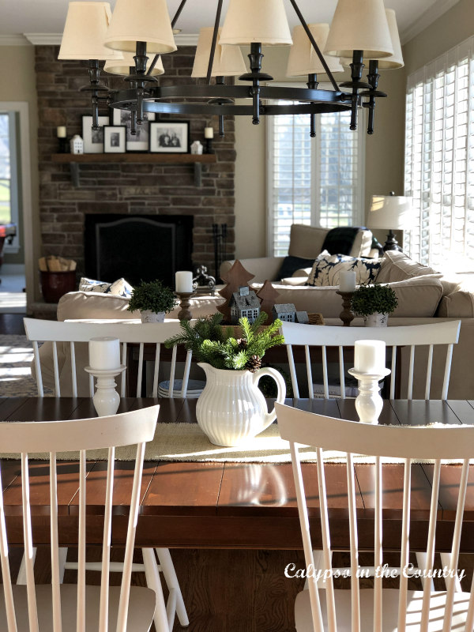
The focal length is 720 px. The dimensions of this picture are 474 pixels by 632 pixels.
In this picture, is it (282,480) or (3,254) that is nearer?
(282,480)

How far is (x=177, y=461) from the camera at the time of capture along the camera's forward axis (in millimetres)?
1706

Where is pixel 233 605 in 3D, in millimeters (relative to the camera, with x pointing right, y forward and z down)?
(-12, 2350, 941)

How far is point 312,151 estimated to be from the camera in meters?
7.85

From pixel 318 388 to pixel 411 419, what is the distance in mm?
1537

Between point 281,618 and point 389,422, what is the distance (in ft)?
2.52

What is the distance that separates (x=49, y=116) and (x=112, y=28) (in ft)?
20.3

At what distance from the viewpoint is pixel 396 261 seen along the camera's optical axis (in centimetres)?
462

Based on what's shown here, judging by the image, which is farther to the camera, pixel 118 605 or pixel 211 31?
pixel 211 31

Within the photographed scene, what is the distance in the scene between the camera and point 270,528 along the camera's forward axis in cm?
144

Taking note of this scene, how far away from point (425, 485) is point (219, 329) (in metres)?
0.64

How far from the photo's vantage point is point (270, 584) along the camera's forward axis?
2477 millimetres

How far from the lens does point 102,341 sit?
190cm

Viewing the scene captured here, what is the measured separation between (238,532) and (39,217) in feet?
22.9

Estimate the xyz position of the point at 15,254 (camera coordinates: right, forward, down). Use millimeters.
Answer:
(-3715, 12125, -1026)

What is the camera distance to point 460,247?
5309mm

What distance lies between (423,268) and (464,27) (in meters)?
2.35

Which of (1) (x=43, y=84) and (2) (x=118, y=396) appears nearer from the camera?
(2) (x=118, y=396)

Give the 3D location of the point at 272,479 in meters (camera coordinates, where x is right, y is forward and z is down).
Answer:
(0.08, 1.59, 0.36)

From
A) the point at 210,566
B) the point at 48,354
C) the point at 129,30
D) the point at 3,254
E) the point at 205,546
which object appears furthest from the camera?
the point at 3,254

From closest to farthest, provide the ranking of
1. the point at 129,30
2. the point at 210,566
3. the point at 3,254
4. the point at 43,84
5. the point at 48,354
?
the point at 129,30
the point at 210,566
the point at 48,354
the point at 43,84
the point at 3,254

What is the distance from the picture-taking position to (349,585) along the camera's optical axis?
95.6 inches

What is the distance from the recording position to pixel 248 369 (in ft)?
5.78
